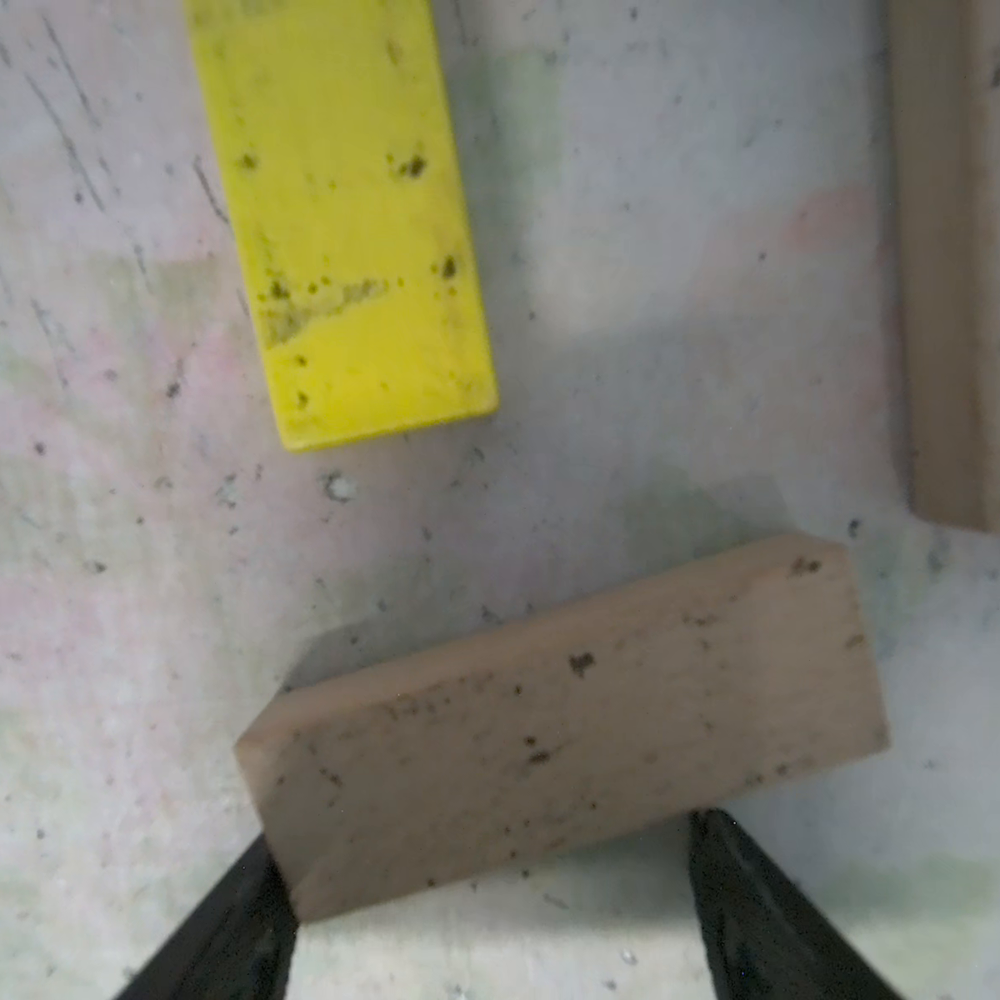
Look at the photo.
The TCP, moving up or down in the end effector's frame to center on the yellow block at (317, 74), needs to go 0.102 metres up.
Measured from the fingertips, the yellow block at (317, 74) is 0.106 metres away.
